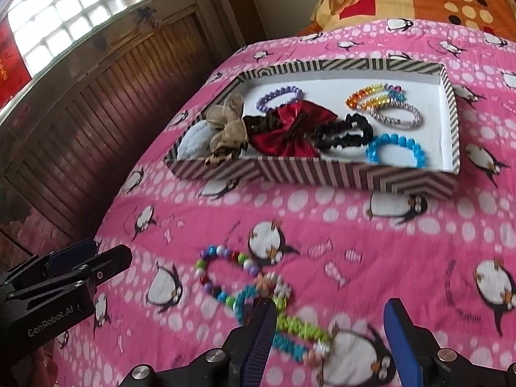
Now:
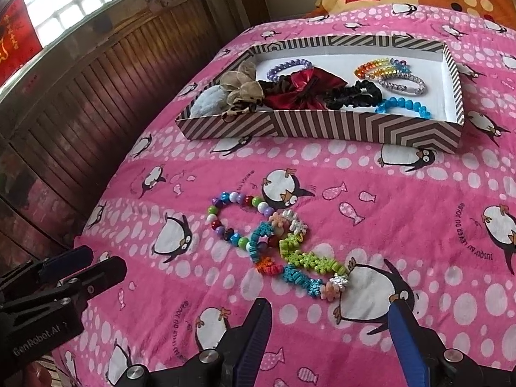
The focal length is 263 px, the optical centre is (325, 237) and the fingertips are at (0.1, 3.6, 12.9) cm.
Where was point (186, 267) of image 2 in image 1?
[178, 321]
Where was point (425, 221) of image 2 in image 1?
[412, 283]
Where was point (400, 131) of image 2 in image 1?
[390, 179]
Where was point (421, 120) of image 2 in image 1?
[412, 169]
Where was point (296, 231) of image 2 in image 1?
[280, 294]
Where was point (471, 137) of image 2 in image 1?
[468, 178]
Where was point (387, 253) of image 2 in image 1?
[371, 319]
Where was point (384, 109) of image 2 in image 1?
[375, 148]
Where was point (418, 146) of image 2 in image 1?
[409, 193]
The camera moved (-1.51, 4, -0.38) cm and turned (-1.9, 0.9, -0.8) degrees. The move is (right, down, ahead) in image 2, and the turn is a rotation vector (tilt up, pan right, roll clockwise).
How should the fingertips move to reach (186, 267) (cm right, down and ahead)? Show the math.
Same point in image 1: (178, 321)
Lens distortion: too large to triangulate
Estimated depth ≈ 20.2 cm
Right of the camera ≈ -11.9 cm
Down from the camera ≈ 2.6 cm
From the fingertips = (right, down, depth) - fingertips = (-11.9, 2.6, 20.2) - (0.1, 3.6, 12.9) = (-12.0, -1.0, 7.3) cm
If I closed now, would that point be between the fingertips? no
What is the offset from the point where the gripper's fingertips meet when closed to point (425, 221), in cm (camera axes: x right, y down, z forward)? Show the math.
Same point in image 1: (412, 283)
Lens distortion: small
With the camera's turn undone = (412, 283) rotated by (1.9, -0.9, 0.8) degrees = (406, 275)
Shift in y = 275 - 221 = 54 px
Pixels from centre = 275 - 237 = 38 px
Depth = (focal length · move down - pixels from centre · move ahead) / shift = (263 · 4 - 38 · (-0.38)) / 54 = (1052 - (-14.44)) / 54 = 1066.44 / 54 = 19.7 cm
Right of the camera ≈ 7.8 cm
Down from the camera ≈ -1.3 cm
From the fingertips = (right, down, depth) - fingertips = (7.8, -1.3, 19.7) - (0.1, 3.6, 12.9) = (7.7, -4.9, 6.8) cm
If I closed now, would that point be between the fingertips? no
